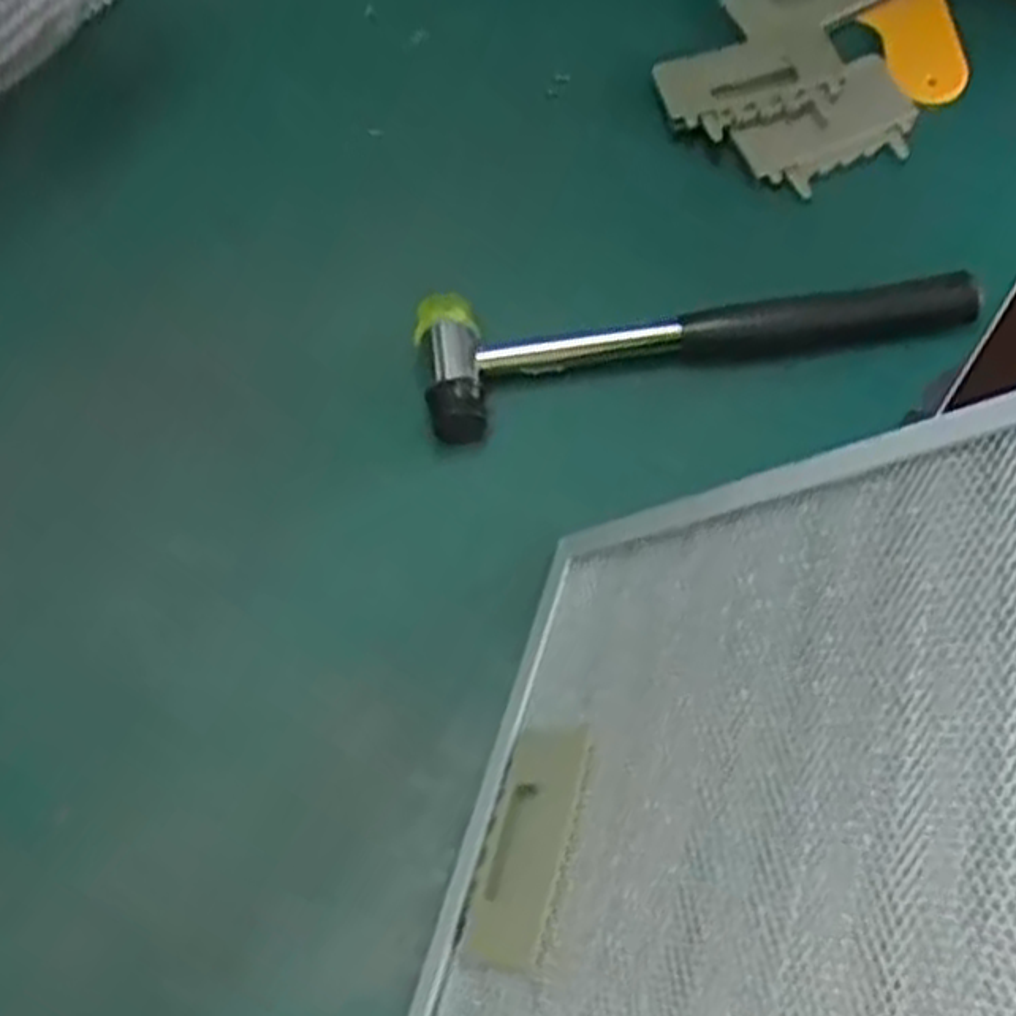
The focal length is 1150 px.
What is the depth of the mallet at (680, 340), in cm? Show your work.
Endpoints: (413, 340), (978, 315)
Real span ≈ 24.8 cm
Apparent span = √((978 - 413)² + (340 - 315)²) = 566 px
Distance from the camera = focal length × real span / apparent span = 1150 × 24.8 / 566 = 50.4 cm
